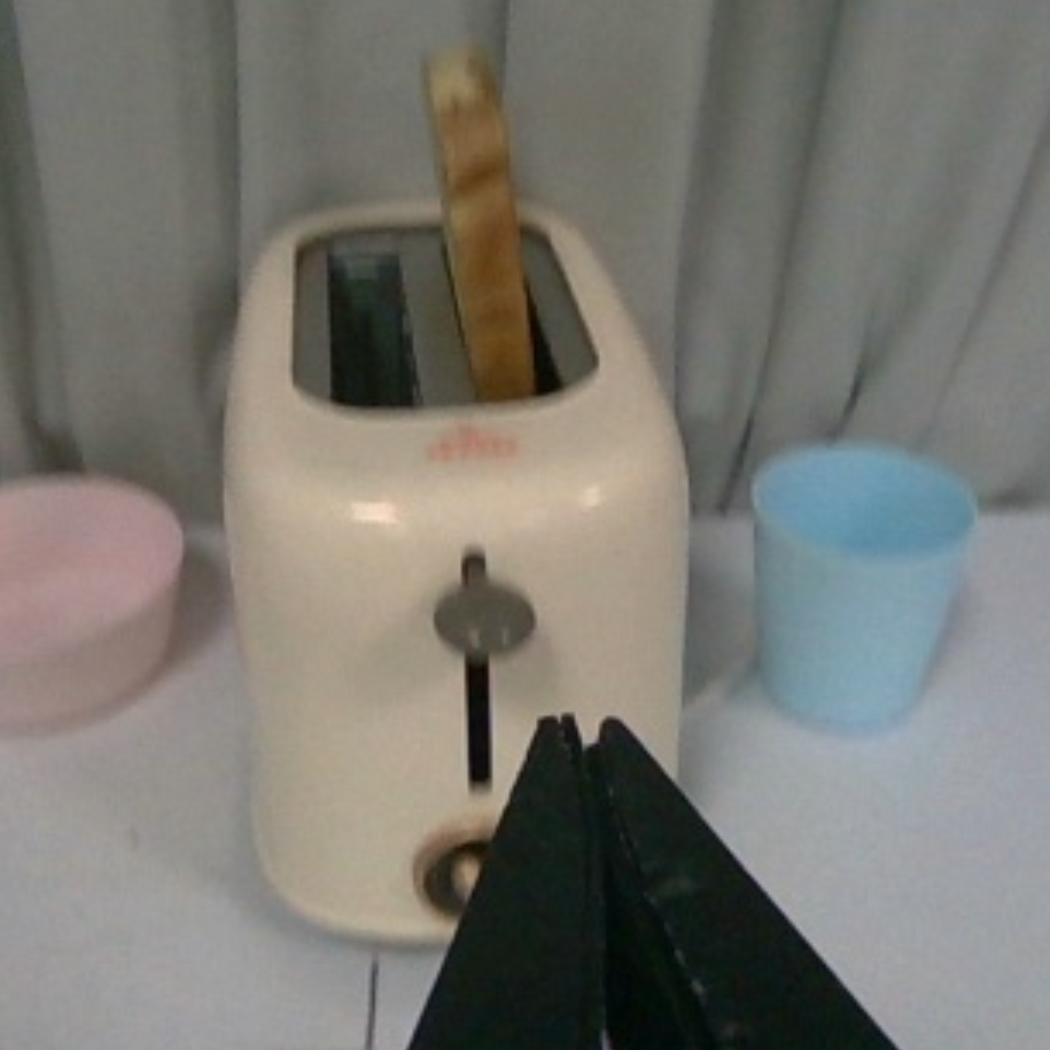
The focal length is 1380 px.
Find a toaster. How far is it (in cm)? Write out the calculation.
Position in the image: (456, 566)
Endpoints: (232, 573), (683, 573)
Size in pixels = 683 − 232 = 451 px
True size ≈ 12.0 cm
Distance from the camera = focal length × true size ÷ size in pixels = 1380 × 12.0 ÷ 451 = 36.7 cm
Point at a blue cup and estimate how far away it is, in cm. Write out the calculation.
Position in the image: (862, 521)
Endpoints: (864, 445), (864, 731)
Size in pixels = 731 − 445 = 286 px
True size ≈ 10.3 cm
Distance from the camera = focal length × true size ÷ size in pixels = 1380 × 10.3 ÷ 286 = 49.7 cm
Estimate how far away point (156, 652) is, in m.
0.517
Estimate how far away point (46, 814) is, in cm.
46.7
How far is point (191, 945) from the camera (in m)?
0.415
